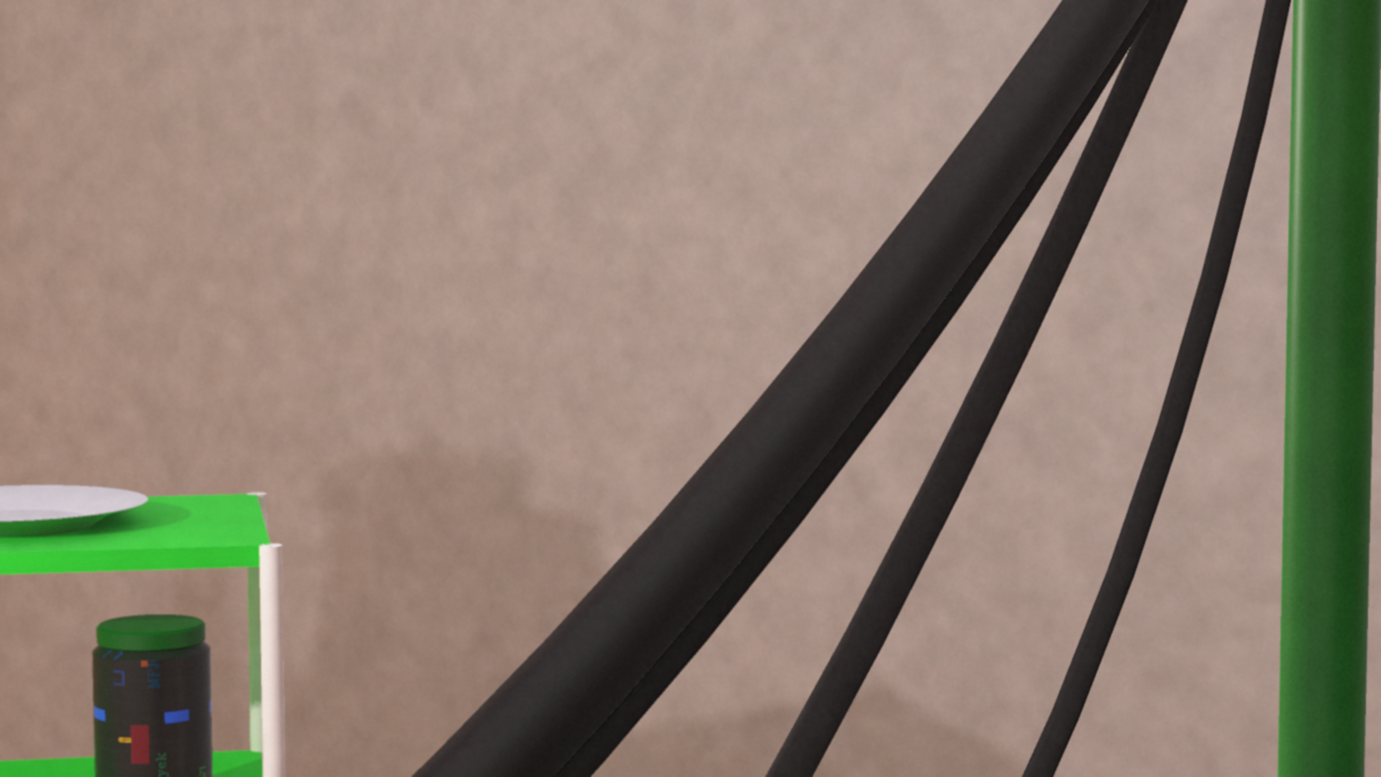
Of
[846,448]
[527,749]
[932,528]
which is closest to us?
[527,749]

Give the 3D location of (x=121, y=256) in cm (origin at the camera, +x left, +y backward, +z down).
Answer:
(88.0, -424.2, -20.4)

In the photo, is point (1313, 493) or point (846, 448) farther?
point (1313, 493)

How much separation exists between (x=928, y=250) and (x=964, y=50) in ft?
9.991

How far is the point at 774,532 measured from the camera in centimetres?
36.2

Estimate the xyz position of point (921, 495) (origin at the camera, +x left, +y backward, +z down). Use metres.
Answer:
(-0.034, -0.405, 0.016)

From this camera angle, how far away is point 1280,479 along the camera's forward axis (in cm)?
320.8

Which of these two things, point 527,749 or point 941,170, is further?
point 941,170

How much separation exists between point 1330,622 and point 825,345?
0.667ft

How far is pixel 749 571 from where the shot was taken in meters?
0.357

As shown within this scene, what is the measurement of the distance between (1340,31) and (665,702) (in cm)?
324.1

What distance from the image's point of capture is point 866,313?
1.251 feet

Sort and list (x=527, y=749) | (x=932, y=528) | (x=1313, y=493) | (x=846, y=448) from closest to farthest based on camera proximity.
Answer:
(x=527, y=749) < (x=846, y=448) < (x=932, y=528) < (x=1313, y=493)

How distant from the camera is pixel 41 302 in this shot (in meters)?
4.350

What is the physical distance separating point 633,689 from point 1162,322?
2.997 meters

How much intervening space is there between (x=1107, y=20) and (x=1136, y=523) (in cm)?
8.8

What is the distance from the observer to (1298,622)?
1.782ft

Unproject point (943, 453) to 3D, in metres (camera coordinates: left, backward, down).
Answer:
(-0.038, -0.410, 0.010)

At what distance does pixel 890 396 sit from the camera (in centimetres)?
38.6

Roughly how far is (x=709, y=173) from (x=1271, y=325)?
31.70 inches

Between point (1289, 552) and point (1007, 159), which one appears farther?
point (1289, 552)

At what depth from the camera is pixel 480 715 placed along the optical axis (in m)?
0.319

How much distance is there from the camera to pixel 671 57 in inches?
143.36
